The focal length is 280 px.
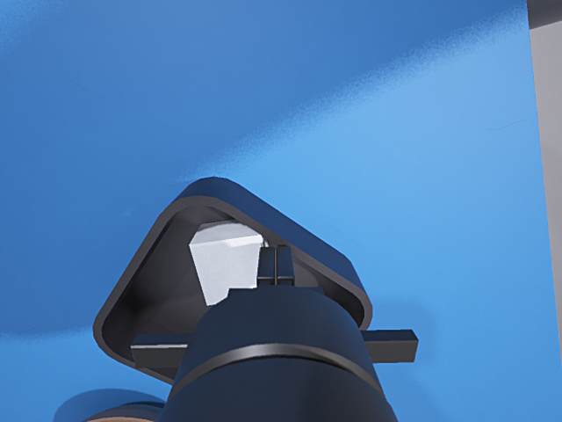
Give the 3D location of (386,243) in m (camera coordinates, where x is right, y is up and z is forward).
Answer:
(0.072, -0.022, 0.188)

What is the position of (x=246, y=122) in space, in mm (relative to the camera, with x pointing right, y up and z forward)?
(-20, 50, 156)

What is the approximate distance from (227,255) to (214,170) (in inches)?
2.05

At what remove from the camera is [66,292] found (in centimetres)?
19.5

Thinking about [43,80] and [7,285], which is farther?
[7,285]

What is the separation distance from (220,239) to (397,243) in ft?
0.39

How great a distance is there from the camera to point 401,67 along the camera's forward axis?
0.15 meters

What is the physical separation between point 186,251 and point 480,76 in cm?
20.1

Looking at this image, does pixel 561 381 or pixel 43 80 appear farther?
pixel 561 381

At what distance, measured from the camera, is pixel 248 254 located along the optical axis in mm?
150

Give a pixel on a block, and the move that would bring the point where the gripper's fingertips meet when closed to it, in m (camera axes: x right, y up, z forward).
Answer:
(226, 258), offset (-0.027, 0.004, 0.005)

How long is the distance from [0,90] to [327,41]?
0.17 meters

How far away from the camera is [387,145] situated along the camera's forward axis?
163mm

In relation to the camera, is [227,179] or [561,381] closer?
[227,179]

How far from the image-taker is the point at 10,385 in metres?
0.23

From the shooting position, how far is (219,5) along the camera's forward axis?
136 millimetres

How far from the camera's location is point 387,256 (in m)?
0.19

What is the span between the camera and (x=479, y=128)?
161 millimetres
